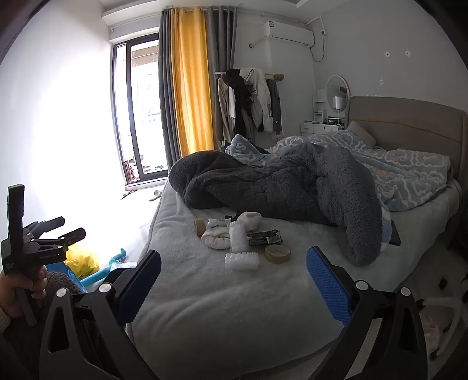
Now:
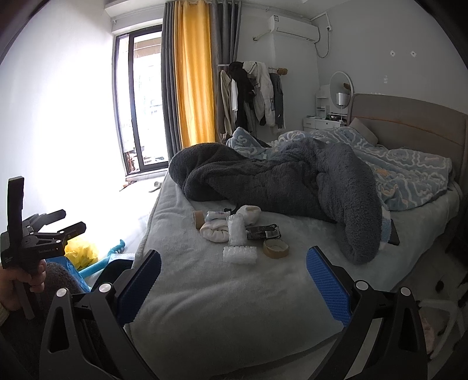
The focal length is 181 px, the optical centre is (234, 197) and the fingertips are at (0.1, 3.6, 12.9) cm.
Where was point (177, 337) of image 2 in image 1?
[179, 343]
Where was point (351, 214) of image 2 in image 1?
[351, 217]
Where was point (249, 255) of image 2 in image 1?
[251, 261]
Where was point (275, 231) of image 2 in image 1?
[276, 236]
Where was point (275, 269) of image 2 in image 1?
[278, 274]
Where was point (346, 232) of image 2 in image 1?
[347, 234]
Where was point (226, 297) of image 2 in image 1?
[229, 303]
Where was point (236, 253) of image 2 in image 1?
[238, 259]
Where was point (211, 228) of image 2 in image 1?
[213, 235]
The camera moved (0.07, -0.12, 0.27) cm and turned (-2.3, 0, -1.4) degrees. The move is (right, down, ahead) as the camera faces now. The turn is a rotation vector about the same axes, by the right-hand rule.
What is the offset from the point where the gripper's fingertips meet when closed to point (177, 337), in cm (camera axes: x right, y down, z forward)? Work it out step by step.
Match in image 1: (179, 343)
Lens distortion: too large to triangulate
Depth ≈ 19.2 cm
Right of the camera ≈ -8.2 cm
Down from the camera ≈ 20.2 cm
Offset = (right, down, depth) - fingertips = (-8.2, 20.2, 19.2) - (0.1, 3.6, 12.9) = (-8.3, 16.6, 6.3) cm
Would closing now pinch that exact spot? no
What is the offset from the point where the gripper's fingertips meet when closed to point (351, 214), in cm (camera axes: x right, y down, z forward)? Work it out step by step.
Match in image 1: (351, 217)
Lens distortion: too large to triangulate
Depth ≈ 25.6 cm
Right of the camera ≈ 19.7 cm
Down from the camera ≈ 3.0 cm
Offset = (right, down, depth) - fingertips = (19.7, 3.0, 25.6) - (0.1, 3.6, 12.9) = (19.6, -0.6, 12.7) cm
Would closing now pinch that exact spot? no
